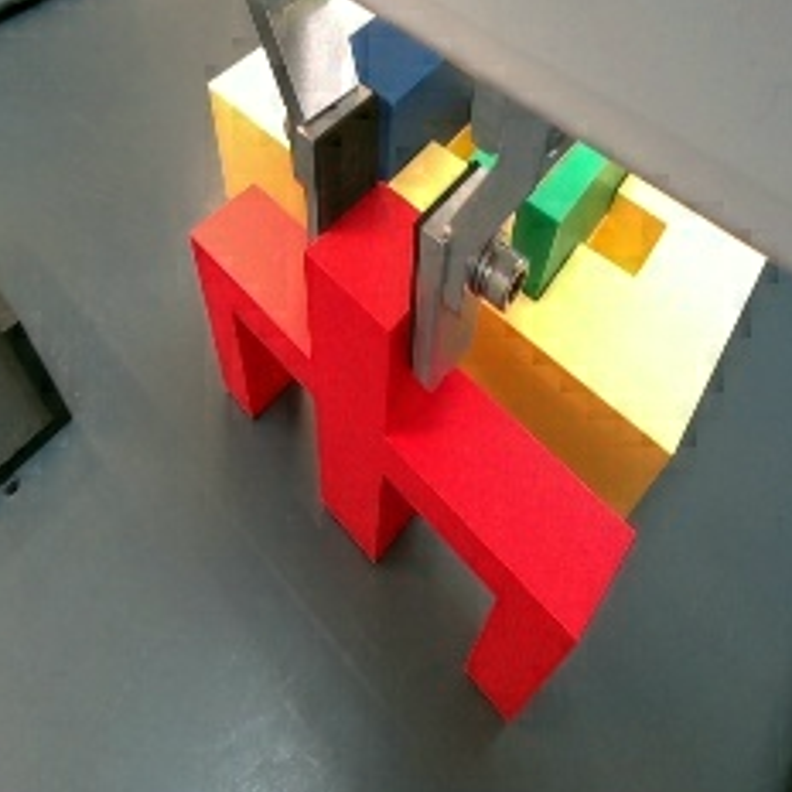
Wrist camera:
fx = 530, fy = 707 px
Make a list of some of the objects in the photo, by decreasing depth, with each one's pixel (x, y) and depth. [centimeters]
yellow block: [462, 145]; 25.6 cm
yellow block: [626, 233]; 22.9 cm
yellow block: [435, 168]; 22.6 cm
blue block: [421, 97]; 21.2 cm
yellow block: [609, 370]; 18.2 cm
green block: [582, 186]; 18.0 cm

